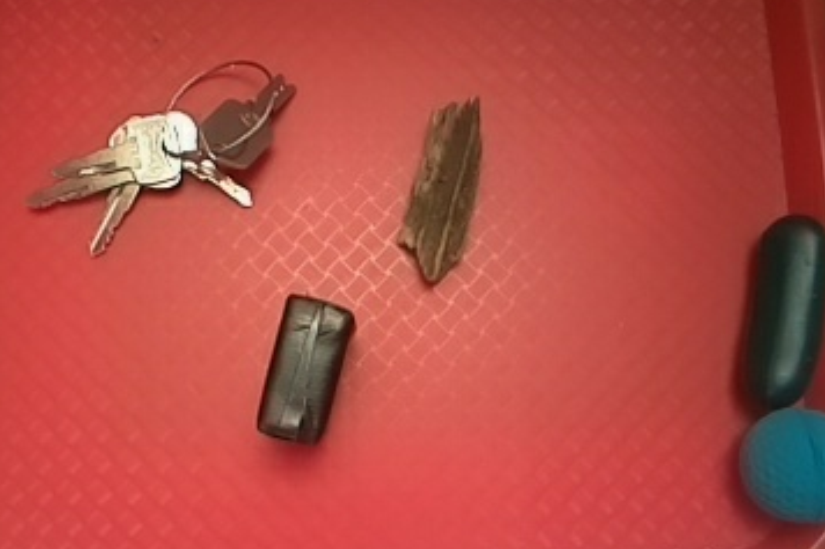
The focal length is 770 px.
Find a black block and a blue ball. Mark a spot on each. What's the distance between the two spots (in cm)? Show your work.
Black block: pixel (304, 364), depth: about 27.1 cm
Blue ball: pixel (802, 464), depth: about 26.3 cm
Difference in the image plane: about 18.0 cm
Depth difference = 27.1 - 26.3 = 0.8 cm
Straight-line distance = sqrt(difference in the image plane^2 + depth difference^2) = sqrt(18.0^2 + 0.8^2) = 18.0 cm
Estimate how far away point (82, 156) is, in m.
0.312
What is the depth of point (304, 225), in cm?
30.7
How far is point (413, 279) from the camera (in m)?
0.305
